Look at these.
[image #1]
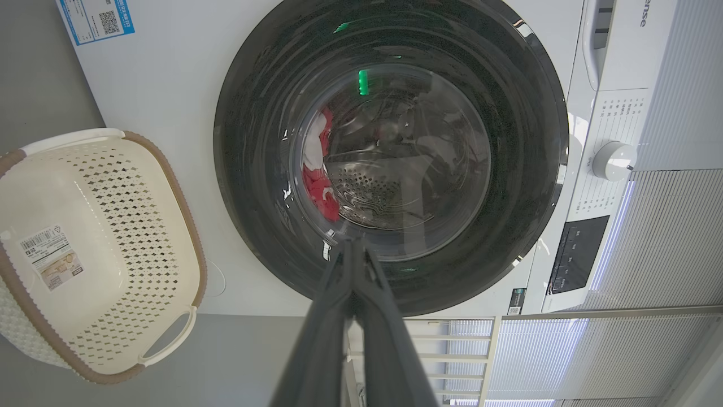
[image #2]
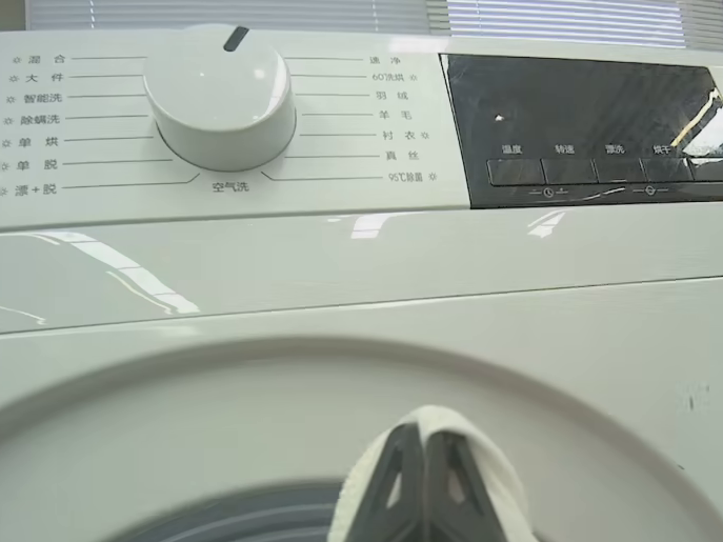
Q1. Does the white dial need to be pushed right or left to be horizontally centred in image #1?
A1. left

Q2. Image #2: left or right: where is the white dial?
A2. left

